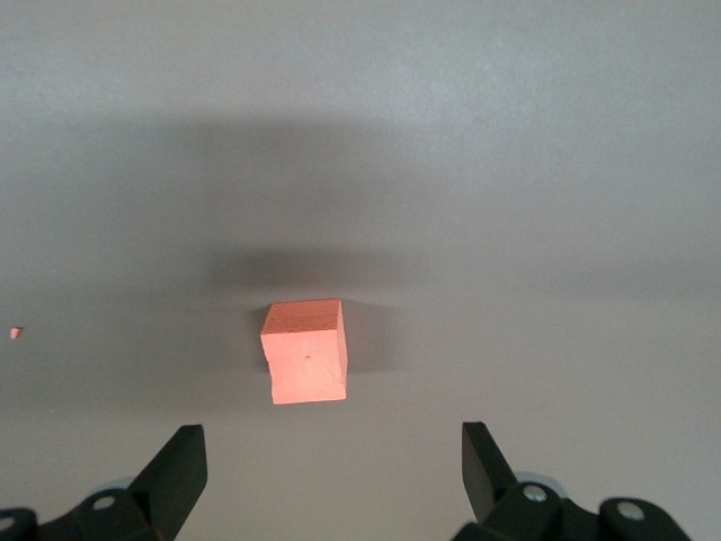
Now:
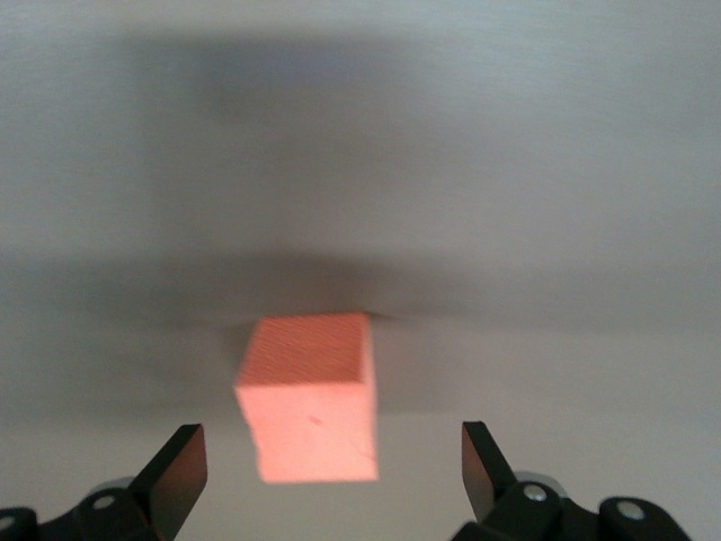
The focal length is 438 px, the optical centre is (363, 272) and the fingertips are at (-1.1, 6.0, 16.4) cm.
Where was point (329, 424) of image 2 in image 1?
[316, 359]
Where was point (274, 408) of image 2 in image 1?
[282, 348]
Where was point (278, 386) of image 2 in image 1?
[285, 333]
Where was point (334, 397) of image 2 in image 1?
[319, 340]
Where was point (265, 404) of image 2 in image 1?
[276, 345]
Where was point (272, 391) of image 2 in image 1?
[280, 336]
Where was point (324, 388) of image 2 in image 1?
[313, 334]
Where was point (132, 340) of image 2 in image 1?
[181, 320]
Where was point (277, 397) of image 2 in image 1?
[284, 340]
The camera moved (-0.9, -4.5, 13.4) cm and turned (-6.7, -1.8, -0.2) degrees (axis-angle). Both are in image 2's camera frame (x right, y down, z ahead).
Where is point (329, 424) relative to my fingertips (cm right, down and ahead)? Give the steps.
Match in image 1: (316, 359)
Lens distortion: small
With the camera's turn undone = (316, 359) rotated by (6.7, 1.8, 0.2) degrees = (330, 306)
Parallax in y = 306 - 424 = -118 px
Pixels from centre = 306 - 272 = 34 px
Depth = (focal length · move down - pixels from centre · move ahead) / parallax = (438 · (-4.5) - 34 · 13.4) / (-118) = (-1971 - 455.6) / (-118) = -2426.6 / (-118) = 20.6 cm
Right of the camera = (x - centre x) · depth / focal length = (329 - 363) · 20.6 / 438 = -1.6 cm
Down from the camera = (y - centre y) · depth / focal length = (424 - 272) · 20.6 / 438 = 7.1 cm
From the fingertips = (right, down, depth) - fingertips = (-1.6, 7.1, 20.6) - (-1.1, 6.0, 16.4) = (-0.5, 1.1, 4.2) cm
Between the fingers? no
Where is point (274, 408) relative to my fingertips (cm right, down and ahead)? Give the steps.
Match in image 1: (282, 348)
Lens distortion: small
With the camera's turn undone = (282, 348) rotated by (6.7, 1.8, 0.2) degrees = (297, 296)
Parallax in y = 296 - 408 = -112 px
Pixels from centre = 296 - 272 = 24 px
Depth = (focal length · move down - pixels from centre · move ahead) / parallax = (438 · (-4.5) - 24 · 13.4) / (-112) = (-1971 - 321.6) / (-112) = -2292.6 / (-112) = 20.5 cm
Right of the camera = (x - centre x) · depth / focal length = (274 - 363) · 20.5 / 438 = -4.2 cm
Down from the camera = (y - centre y) · depth / focal length = (408 - 272) · 20.5 / 438 = 6.4 cm
From the fingertips = (right, down, depth) - fingertips = (-4.2, 6.4, 20.5) - (-1.1, 6.0, 16.4) = (-3.1, 0.4, 4.1) cm
Between the fingers? no
